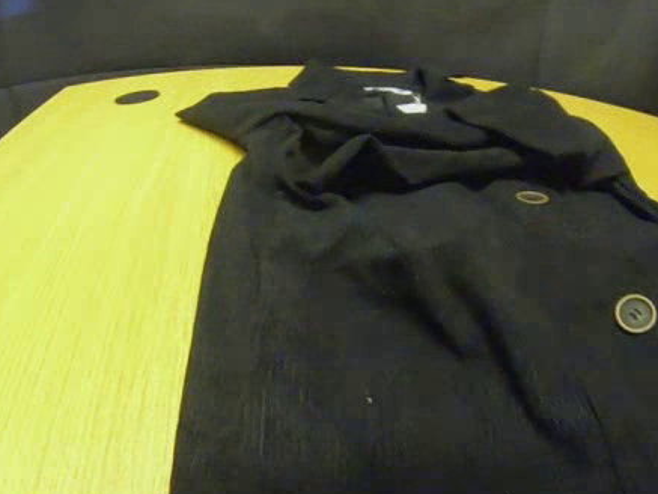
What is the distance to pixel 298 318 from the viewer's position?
0.617ft

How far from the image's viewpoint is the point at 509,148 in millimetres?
298

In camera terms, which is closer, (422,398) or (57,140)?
(422,398)

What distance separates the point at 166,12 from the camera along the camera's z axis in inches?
26.21

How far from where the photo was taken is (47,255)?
0.229 meters

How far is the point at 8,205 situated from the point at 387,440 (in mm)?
299

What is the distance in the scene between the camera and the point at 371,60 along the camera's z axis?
29.44 inches

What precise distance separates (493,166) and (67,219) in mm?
266

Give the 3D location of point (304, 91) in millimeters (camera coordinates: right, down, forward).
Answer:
(-20, -179, 457)

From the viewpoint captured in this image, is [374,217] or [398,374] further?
[374,217]

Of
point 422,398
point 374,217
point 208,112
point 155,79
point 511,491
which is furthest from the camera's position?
point 155,79

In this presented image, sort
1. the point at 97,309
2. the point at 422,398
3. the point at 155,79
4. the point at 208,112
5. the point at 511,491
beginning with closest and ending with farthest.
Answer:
the point at 511,491 → the point at 422,398 → the point at 97,309 → the point at 208,112 → the point at 155,79

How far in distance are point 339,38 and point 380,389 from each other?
72.1cm

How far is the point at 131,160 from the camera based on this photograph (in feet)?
1.105

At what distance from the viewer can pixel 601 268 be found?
0.718 ft

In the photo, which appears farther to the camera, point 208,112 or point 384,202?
point 208,112

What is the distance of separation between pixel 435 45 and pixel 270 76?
0.337 m

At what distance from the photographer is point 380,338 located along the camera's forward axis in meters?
0.180

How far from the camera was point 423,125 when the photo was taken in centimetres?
30.4

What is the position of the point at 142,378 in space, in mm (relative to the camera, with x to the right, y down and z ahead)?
(-71, 56, 165)

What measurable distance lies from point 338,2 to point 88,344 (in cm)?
72.6

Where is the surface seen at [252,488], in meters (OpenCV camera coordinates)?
(-0.023, 0.083, 0.127)

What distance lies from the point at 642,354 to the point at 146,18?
2.653ft
